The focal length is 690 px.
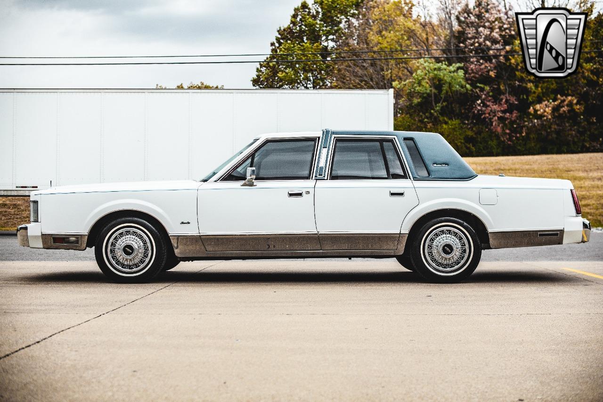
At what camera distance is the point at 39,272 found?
9.25 metres

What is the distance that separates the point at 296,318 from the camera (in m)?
5.96

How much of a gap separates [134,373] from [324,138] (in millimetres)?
4701

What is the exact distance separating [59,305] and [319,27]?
1787 inches

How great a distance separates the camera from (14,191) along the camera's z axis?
18.4 meters

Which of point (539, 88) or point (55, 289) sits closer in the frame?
point (55, 289)

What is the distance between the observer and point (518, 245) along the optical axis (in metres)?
8.12

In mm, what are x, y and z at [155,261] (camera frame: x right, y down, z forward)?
(-1691, 705, 8031)

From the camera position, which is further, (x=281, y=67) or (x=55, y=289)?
(x=281, y=67)

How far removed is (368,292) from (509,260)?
4991mm

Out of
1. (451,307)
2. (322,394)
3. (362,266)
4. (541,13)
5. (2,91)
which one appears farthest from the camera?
(541,13)

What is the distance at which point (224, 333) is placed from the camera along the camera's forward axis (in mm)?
5312

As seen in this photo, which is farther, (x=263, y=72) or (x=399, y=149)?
(x=263, y=72)

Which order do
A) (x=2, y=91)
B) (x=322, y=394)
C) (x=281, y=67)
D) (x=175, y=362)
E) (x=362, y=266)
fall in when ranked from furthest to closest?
(x=281, y=67) → (x=2, y=91) → (x=362, y=266) → (x=175, y=362) → (x=322, y=394)

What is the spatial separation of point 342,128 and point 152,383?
14.6 meters

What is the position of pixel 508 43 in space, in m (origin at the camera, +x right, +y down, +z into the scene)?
(12.45, -9.51, 41.75)

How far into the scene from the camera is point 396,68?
4628 cm

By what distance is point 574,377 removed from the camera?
408 centimetres

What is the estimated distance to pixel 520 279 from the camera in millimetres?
8633

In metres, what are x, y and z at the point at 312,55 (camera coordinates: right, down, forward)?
(0.76, -10.02, 47.69)

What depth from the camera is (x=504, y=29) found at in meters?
41.7

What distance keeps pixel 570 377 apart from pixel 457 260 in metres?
3.98

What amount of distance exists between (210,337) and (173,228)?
9.82ft
